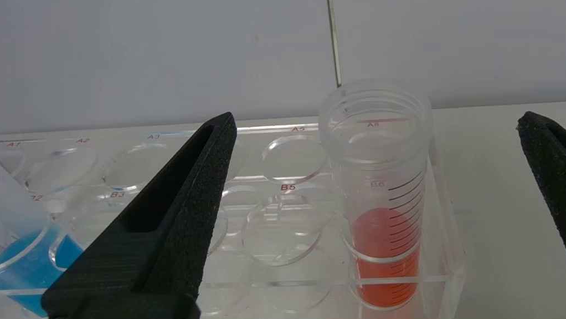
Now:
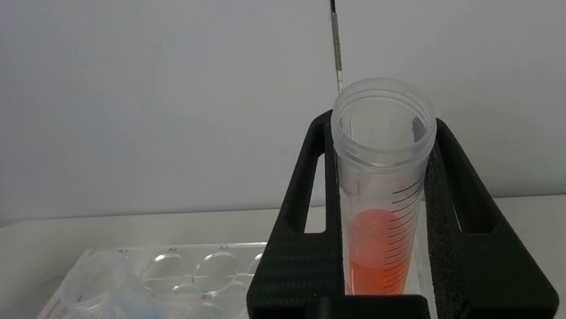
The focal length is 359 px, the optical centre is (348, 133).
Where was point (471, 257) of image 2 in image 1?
on the gripper
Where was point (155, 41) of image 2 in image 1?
out of view
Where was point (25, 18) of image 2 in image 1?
out of view
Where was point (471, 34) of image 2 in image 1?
out of view
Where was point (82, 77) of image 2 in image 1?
out of view
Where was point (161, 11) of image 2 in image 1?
out of view
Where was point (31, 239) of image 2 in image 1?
out of view
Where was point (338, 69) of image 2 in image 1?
out of view
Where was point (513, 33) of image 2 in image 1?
out of view
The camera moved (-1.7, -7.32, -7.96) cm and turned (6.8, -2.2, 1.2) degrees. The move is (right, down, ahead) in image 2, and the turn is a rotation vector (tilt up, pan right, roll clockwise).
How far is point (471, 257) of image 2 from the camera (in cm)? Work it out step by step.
Same point in image 1: it moves with the camera, so can't triangulate
Estimated depth ~ 7.1 cm
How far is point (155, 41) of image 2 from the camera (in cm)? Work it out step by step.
Same point in image 1: out of view, so can't triangulate
Estimated depth ~ 28.1 cm
